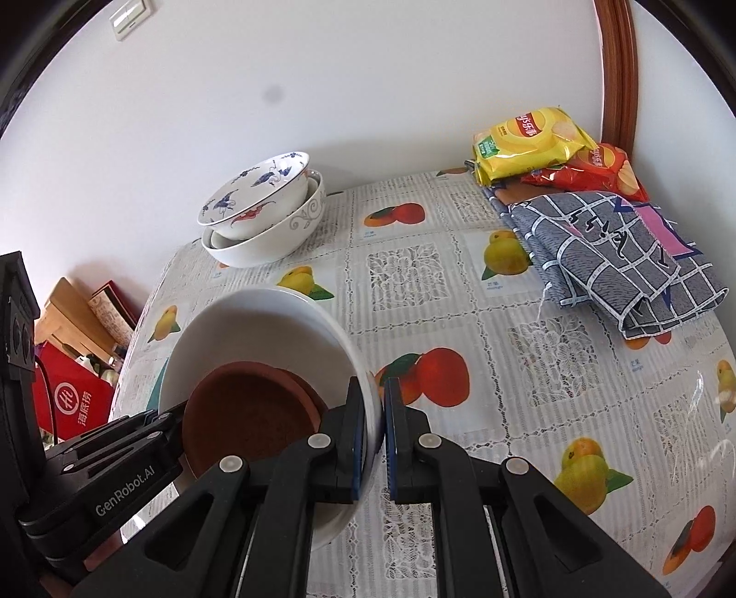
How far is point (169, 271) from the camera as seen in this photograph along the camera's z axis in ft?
1.515

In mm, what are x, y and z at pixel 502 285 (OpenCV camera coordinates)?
(130, -29, 266)

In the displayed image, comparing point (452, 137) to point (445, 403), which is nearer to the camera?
point (445, 403)

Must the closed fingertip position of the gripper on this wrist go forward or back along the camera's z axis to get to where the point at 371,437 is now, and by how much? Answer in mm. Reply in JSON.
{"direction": "back", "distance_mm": 44}

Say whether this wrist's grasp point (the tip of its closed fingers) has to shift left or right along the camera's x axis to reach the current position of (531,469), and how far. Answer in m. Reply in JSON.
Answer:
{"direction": "right", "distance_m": 0.042}

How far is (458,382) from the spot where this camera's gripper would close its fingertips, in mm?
115

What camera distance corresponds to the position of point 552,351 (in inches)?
8.36

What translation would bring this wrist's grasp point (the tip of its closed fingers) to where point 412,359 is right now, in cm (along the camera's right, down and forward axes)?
(3.2, 0.3, 11.4)

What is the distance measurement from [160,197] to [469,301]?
23.52 inches

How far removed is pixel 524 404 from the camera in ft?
0.640

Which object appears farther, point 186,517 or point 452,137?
point 452,137

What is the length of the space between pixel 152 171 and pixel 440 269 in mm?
565

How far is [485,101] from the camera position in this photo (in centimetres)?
35.0

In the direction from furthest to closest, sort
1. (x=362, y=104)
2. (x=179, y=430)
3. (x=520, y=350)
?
(x=362, y=104) > (x=520, y=350) > (x=179, y=430)

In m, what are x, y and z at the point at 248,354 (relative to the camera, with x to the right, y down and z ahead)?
(-0.069, 0.023, 0.144)

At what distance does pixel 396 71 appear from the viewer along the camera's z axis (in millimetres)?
316

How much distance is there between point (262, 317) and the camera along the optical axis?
0.443 ft

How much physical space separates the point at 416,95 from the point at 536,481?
1.602ft

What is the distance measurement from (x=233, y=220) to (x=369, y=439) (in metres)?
0.306

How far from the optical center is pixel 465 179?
0.401 meters

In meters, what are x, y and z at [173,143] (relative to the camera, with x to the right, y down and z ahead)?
(-0.367, -0.311, 0.350)

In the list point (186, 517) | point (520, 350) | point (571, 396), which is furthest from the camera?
point (520, 350)

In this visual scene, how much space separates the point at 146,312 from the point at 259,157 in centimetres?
34.9

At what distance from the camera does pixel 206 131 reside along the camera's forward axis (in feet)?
1.152

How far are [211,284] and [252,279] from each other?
0.087 m

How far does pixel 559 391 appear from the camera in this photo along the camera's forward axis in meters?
0.192

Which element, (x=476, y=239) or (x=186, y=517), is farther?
(x=476, y=239)
